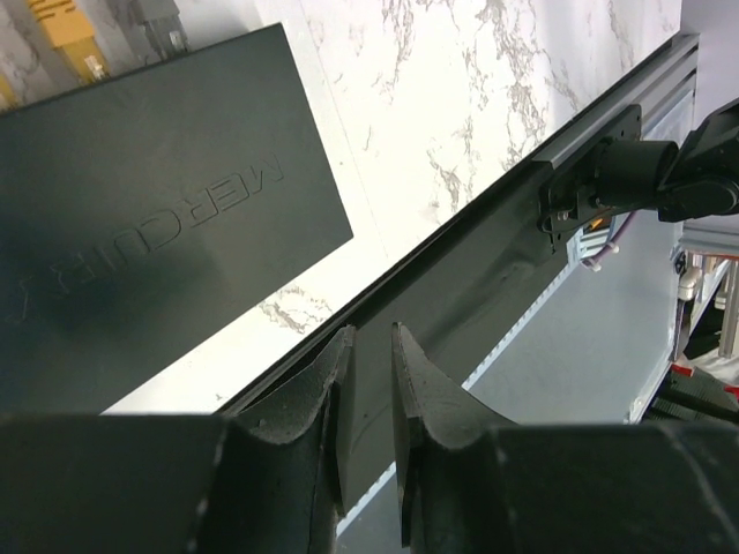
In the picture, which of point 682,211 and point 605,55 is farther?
point 605,55

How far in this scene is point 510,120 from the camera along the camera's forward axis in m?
0.339

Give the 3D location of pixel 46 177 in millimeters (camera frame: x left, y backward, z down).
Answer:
(102, -138, -31)

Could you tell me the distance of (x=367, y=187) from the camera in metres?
0.259

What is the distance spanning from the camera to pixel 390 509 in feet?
1.113

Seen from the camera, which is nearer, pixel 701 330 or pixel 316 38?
pixel 316 38

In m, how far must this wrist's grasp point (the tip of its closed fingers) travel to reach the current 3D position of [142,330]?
0.087

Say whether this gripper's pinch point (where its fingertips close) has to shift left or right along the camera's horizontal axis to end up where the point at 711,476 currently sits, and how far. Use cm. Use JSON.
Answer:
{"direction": "right", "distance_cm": 2.5}

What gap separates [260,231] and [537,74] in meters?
0.275

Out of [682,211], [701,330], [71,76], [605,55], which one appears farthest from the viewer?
[701,330]

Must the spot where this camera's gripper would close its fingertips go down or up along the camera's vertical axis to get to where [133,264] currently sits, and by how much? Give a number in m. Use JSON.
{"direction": "up", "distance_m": 0.024}

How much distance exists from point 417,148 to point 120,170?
0.574 ft

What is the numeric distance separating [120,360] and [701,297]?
1032 mm

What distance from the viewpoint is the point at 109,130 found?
0.146 meters

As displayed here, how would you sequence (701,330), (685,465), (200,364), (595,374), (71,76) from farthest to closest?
(701,330) → (595,374) → (200,364) → (71,76) → (685,465)

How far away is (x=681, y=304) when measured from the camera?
0.807 metres

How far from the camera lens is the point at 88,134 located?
5.63 inches

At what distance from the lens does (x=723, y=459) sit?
3.2 cm

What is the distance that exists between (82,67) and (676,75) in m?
0.645

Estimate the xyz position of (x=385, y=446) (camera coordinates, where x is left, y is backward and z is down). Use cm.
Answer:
(-0.6, -31.6, 11.7)

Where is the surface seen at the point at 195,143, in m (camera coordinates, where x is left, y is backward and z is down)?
(0.067, -0.166, -0.050)

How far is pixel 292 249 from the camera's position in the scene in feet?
0.668

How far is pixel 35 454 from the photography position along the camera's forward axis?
0.032 metres

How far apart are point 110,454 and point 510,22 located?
0.358 metres

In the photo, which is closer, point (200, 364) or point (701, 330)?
point (200, 364)

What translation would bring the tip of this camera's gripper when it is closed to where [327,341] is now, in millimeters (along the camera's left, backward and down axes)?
(27, -115, 18)
